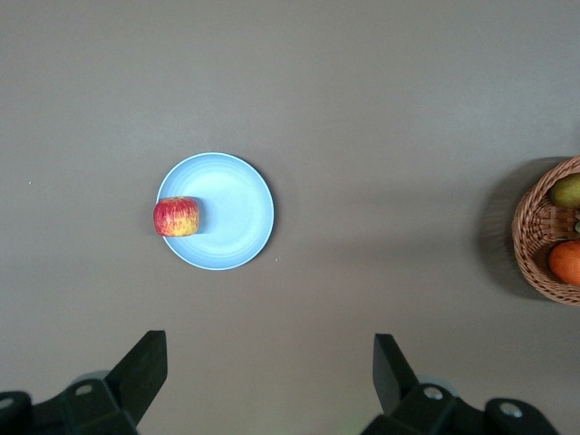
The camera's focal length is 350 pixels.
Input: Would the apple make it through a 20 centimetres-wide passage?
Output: Yes.
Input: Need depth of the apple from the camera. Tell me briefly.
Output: The apple sits about 54.7 centimetres away.
